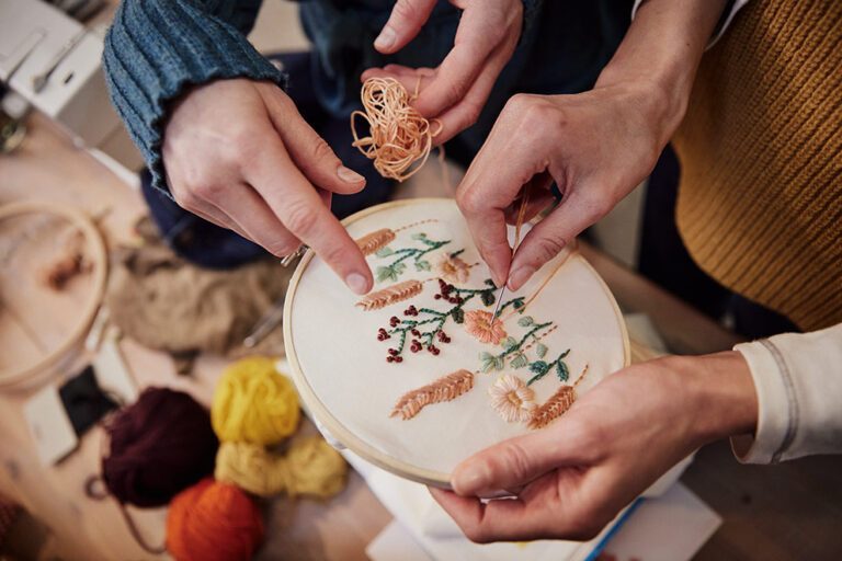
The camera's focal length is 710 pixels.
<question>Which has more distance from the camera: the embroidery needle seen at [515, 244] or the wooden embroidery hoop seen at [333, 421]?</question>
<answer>The embroidery needle.</answer>
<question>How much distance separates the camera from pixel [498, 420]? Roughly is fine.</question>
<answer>Around 36 centimeters.</answer>
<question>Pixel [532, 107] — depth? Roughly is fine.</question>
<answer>Around 35 centimeters.</answer>
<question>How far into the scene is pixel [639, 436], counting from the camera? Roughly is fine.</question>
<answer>Around 34 centimeters.</answer>
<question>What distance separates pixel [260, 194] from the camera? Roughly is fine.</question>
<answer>Around 34 centimeters.</answer>
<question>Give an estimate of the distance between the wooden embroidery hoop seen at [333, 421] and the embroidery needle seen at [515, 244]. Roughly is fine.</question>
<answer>Around 14 centimeters.</answer>
